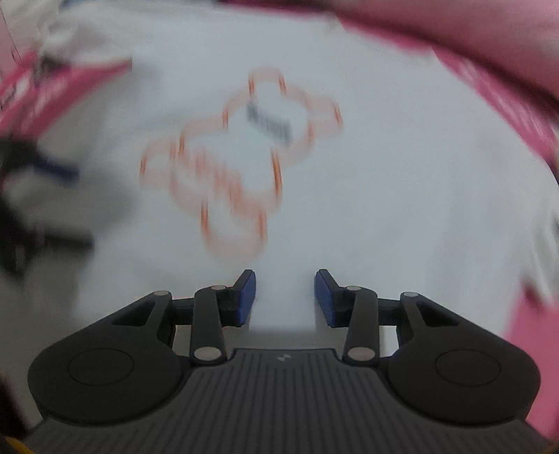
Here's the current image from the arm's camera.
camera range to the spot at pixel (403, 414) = 1.5 inches.
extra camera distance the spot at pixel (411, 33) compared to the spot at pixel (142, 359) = 8.9 inches.
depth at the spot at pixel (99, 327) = 2.4 inches.
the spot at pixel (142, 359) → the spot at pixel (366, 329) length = 2.5 inches.
